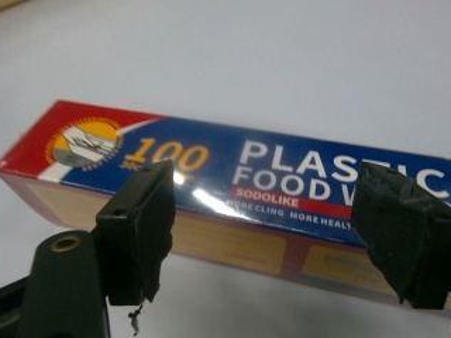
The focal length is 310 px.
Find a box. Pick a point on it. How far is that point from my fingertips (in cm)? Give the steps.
Where the fingertips would meet: pixel (257, 186), depth ≈ 11.2 cm
Box: pixel (264, 182), depth ≈ 12.9 cm
Forward = object depth - fingertip depth = 12.9 - 11.2 = 1.7 cm
Right of the fingertips ≈ 0.4 cm
Down from the fingertips ≈ -0.1 cm
Total distance = √(forward² + right² + down²) = √(1.7² + 0.4² + (-0.1)²) = 1.7 cm
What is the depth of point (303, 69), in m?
0.266
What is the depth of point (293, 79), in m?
0.259
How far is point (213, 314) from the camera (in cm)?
14.9
